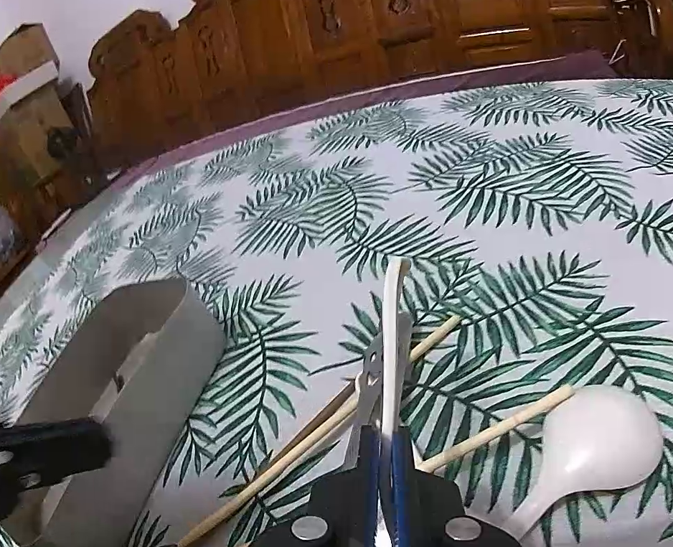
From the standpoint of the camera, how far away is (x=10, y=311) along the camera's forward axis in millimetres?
675

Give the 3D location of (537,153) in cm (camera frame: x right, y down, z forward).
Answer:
(18.2, -11.6, 37.0)

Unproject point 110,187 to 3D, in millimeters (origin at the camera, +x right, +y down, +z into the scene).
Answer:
(-948, -381, 1660)

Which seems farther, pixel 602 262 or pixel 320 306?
pixel 320 306

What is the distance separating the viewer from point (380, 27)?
3.814ft

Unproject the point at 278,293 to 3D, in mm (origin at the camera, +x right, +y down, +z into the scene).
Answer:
(-45, 15, 337)

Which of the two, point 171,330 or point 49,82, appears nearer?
point 171,330

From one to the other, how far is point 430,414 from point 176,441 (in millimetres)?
161

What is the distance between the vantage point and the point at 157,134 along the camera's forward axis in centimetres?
170.9

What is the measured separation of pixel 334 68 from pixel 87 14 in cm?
133.3

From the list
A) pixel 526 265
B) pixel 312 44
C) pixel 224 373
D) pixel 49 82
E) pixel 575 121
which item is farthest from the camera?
pixel 49 82

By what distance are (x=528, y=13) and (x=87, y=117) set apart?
1.945 metres

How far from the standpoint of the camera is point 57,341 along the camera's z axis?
45.7cm

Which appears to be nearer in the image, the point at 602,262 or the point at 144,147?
the point at 602,262

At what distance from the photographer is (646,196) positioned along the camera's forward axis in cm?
27.0

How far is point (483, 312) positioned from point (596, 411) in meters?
0.102

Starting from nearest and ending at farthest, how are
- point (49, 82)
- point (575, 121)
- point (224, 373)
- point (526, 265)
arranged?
point (526, 265), point (224, 373), point (575, 121), point (49, 82)

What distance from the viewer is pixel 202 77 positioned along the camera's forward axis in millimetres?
1493

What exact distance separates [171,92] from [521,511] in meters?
1.816

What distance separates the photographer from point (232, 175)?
0.633 m

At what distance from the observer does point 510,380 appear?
0.201m

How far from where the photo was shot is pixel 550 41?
0.965m

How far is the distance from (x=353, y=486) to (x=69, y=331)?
1.621ft
